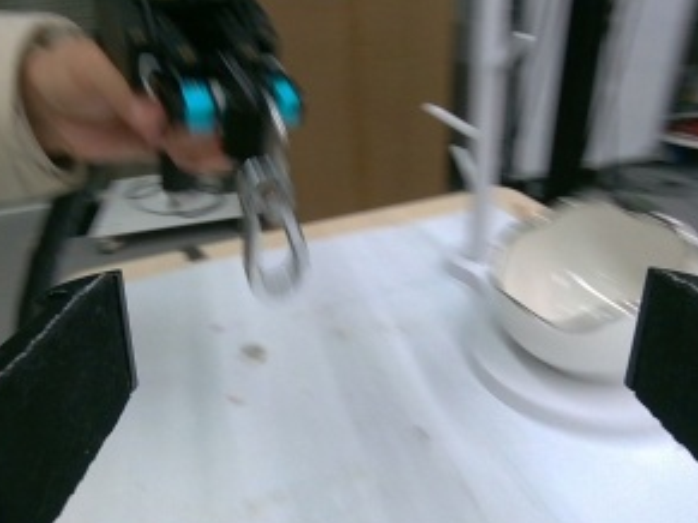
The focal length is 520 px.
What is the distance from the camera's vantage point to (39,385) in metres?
0.062

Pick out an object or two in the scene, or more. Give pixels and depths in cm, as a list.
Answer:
- white stand [488,125]: 44.8 cm

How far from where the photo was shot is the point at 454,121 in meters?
0.441

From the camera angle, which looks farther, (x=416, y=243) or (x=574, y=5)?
(x=574, y=5)

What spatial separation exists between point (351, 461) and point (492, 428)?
0.313ft

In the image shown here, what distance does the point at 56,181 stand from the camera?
29.4 cm

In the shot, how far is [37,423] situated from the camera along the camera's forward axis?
61 millimetres

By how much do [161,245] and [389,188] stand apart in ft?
2.817

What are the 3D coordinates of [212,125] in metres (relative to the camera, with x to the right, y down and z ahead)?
(-0.047, -0.047, 0.178)

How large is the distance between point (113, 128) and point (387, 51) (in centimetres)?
162.3

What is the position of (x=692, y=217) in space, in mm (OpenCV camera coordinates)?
(1272, -164, 1993)

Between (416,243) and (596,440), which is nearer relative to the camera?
(596,440)

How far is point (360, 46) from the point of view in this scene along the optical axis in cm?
171.3

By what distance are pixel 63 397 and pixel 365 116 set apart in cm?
184.0

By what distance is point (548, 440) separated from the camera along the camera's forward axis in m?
0.332

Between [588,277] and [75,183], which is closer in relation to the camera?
[75,183]

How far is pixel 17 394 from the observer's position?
5.8 cm

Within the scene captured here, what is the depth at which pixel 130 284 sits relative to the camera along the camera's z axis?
0.544m
